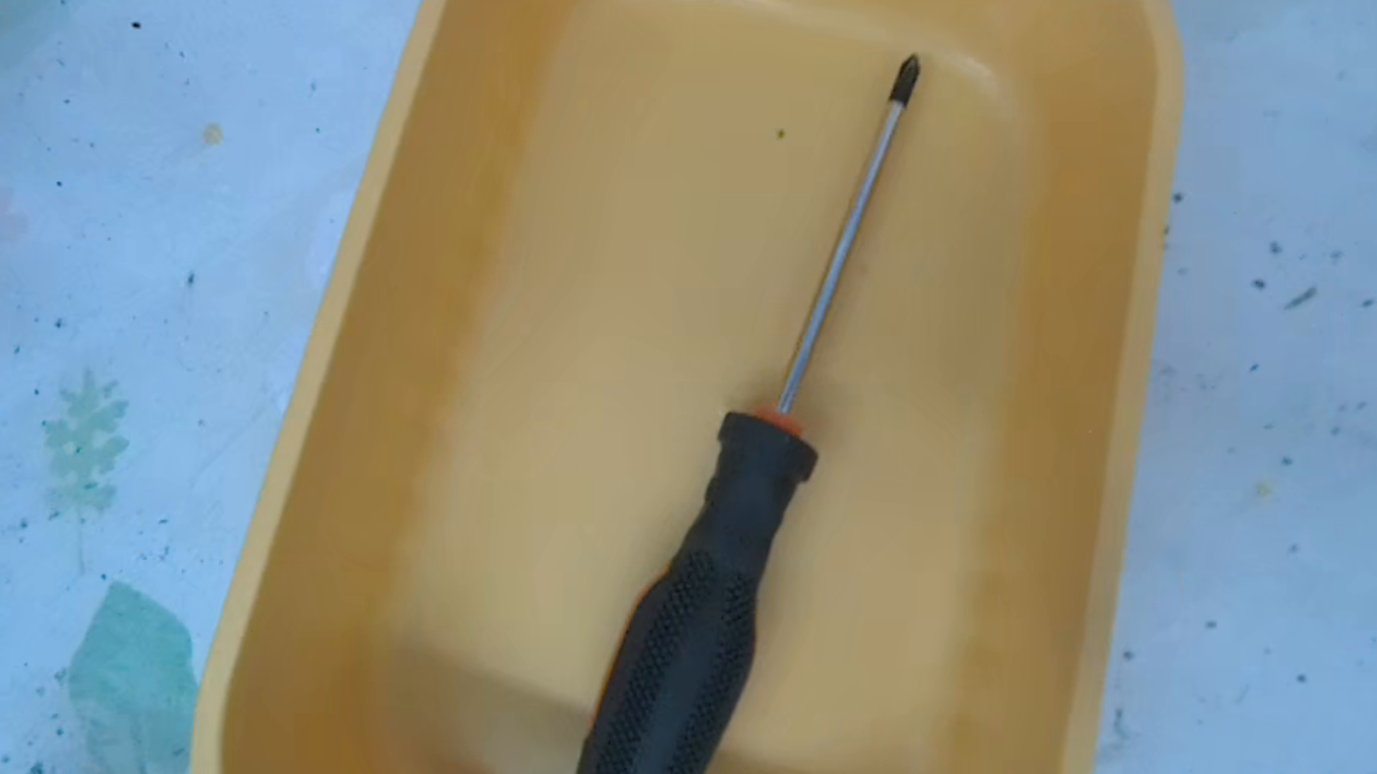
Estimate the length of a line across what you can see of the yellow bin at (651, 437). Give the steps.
Real size ≈ 16.0 cm
Endpoints: (311, 340), (1115, 571)
Size in the image = √((1115 − 311)² + (571 − 340)²) = 837 px
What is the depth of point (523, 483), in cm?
25.1
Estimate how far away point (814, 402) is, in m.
0.257
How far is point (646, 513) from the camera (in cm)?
25.0
